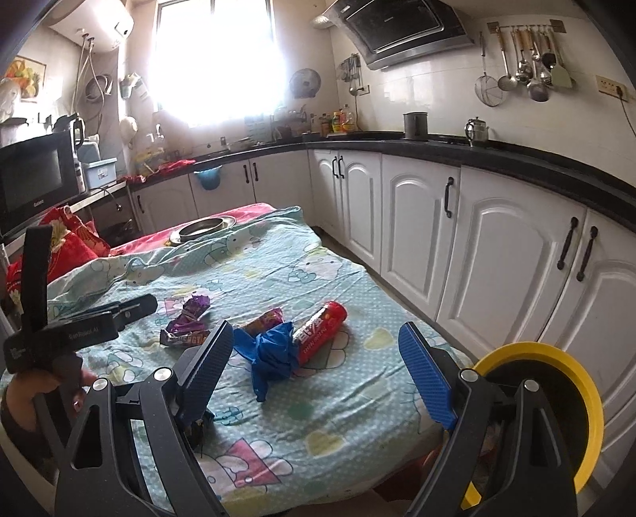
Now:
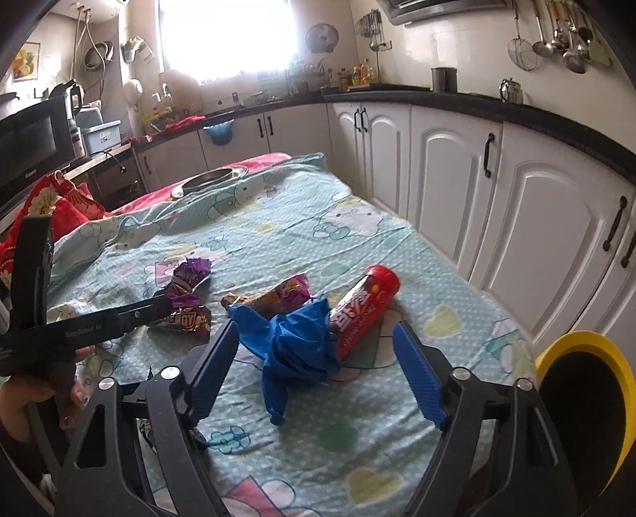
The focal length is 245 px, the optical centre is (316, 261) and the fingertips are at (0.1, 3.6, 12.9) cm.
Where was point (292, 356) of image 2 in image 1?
[269, 356]
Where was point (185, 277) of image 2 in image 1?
[191, 310]
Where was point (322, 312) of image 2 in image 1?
[288, 329]
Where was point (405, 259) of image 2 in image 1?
[355, 296]
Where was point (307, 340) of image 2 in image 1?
[278, 344]
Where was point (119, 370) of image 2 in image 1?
[140, 376]
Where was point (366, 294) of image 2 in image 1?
[320, 320]
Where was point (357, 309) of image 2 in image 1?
[313, 329]
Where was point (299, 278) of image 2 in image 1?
[276, 310]
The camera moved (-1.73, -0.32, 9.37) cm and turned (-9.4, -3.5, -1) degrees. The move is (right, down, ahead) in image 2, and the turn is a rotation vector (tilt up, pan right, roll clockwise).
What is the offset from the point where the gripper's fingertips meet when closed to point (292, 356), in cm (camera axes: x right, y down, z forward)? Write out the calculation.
In image 1: (269, 356)
Lens distortion: too large to triangulate
Depth ≈ 12.9 cm
Right of the camera ≈ -1.3 cm
Down from the camera ≈ 5.3 cm
Offset = (right, down, depth) − fingertips = (-1.3, 5.3, 12.9) − (0.1, 3.6, 12.9) = (-1.4, 1.7, 0.0) cm
Between the fingers? maybe
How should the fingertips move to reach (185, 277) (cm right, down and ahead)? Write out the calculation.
In image 1: (191, 310)
Lens distortion: too large to triangulate
Depth ≈ 22.6 cm
Right of the camera ≈ -13.6 cm
Down from the camera ≈ 1.7 cm
Offset = (right, down, depth) − fingertips = (-13.6, 1.7, 22.6) − (0.1, 3.6, 12.9) = (-13.7, -1.9, 9.7) cm
Between the fingers? no
